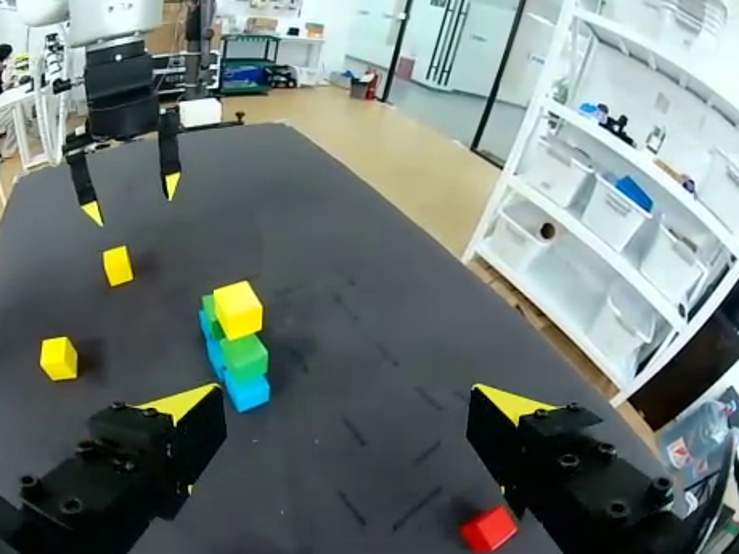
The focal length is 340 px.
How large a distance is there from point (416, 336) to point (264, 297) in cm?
17.8

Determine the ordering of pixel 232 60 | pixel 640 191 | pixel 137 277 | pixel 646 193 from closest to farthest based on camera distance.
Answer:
pixel 137 277, pixel 640 191, pixel 646 193, pixel 232 60

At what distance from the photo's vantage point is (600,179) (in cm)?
110.6

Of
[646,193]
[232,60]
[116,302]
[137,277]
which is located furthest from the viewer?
[232,60]

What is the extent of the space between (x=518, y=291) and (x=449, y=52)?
9.181ft

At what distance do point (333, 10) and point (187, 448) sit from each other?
4774 mm

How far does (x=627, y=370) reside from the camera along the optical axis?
1.236m

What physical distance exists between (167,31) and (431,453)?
392.1 cm

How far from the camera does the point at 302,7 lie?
123.75 inches

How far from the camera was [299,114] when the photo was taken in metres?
2.992

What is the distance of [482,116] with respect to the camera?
2.968 metres

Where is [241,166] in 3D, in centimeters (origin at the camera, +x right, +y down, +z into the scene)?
(-23.6, -20.6, 57.6)

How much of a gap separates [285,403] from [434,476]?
5.90 inches

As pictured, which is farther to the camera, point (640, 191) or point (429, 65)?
point (429, 65)

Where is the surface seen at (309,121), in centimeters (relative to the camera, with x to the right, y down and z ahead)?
(-55.4, -145.2, 289.7)

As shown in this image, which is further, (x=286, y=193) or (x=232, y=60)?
(x=232, y=60)

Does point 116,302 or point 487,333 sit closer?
point 116,302

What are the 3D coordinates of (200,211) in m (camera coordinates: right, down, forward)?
(-0.250, -0.097, 0.453)

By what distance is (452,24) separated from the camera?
2787 millimetres

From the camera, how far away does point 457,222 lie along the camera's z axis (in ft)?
6.967

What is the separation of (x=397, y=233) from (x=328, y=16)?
435.9 cm

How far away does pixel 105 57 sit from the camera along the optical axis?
0.583 ft

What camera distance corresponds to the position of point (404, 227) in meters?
0.545
